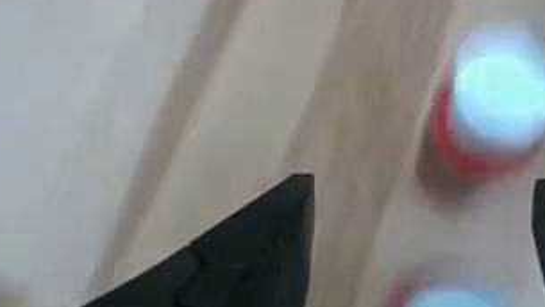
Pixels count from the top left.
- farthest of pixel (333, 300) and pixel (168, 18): pixel (168, 18)
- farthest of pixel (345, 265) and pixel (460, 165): pixel (345, 265)
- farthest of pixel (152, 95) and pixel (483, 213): pixel (152, 95)
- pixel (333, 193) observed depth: 0.240 m
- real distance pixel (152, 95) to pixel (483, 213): 0.149 m
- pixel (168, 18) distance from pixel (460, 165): 0.160 m
